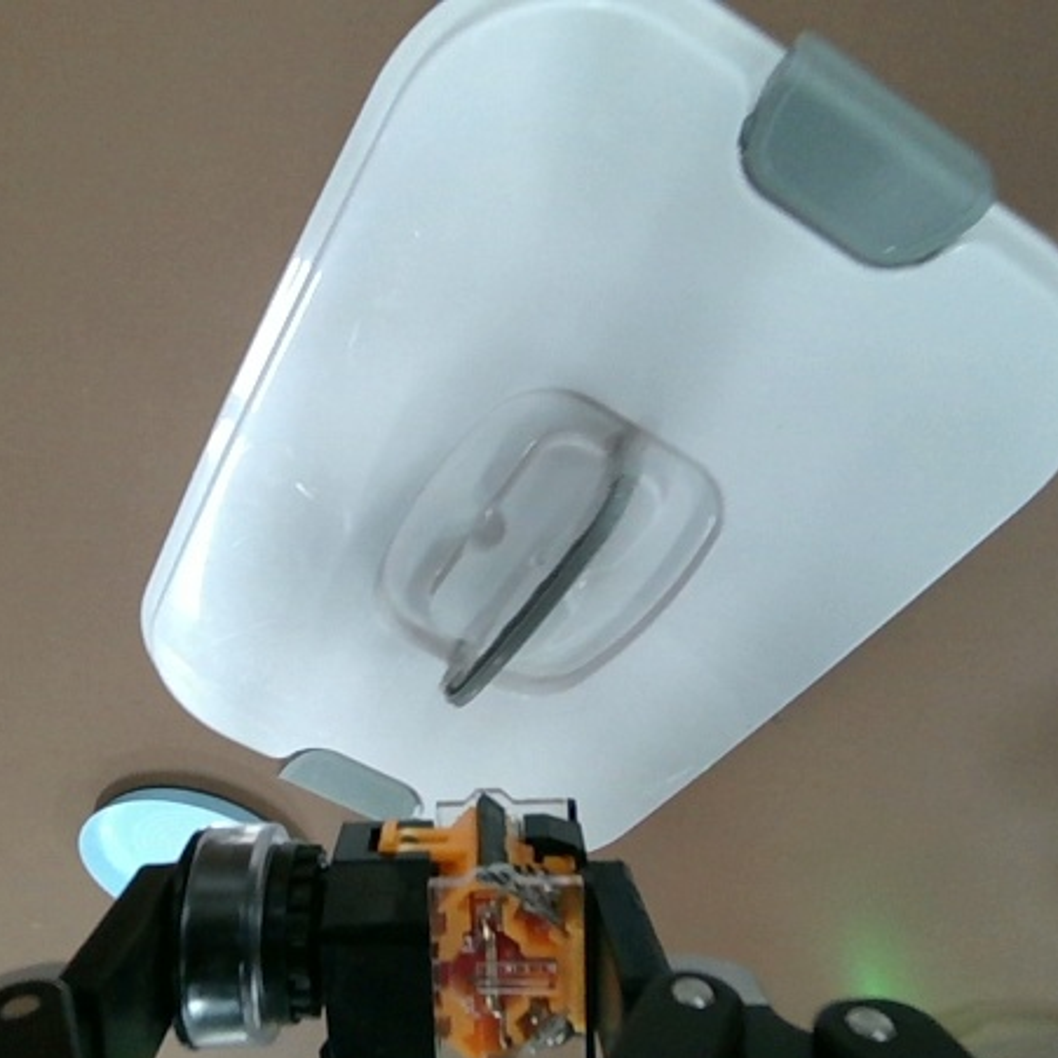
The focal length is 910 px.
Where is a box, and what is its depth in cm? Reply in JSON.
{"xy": [460, 282], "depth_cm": 26.3}
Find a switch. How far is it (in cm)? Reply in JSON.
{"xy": [460, 939], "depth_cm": 13.9}
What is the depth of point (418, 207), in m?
0.251
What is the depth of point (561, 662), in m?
0.348
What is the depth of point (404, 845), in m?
0.153
